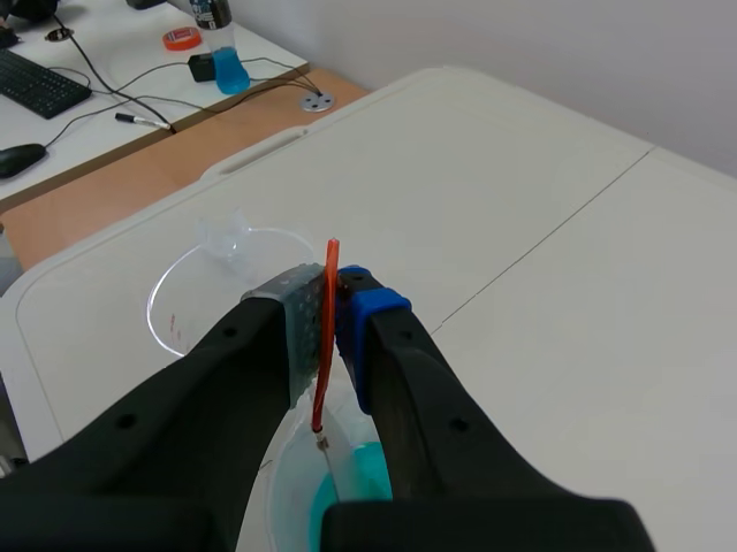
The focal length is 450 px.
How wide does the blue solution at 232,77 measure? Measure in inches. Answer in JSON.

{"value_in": 2.3}

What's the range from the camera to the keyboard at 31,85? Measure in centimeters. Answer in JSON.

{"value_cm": 99.1}

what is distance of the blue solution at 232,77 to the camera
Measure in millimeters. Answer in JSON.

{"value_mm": 931}

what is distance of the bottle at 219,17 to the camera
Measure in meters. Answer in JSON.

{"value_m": 0.834}

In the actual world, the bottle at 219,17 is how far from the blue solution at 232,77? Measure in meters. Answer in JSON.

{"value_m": 0.121}

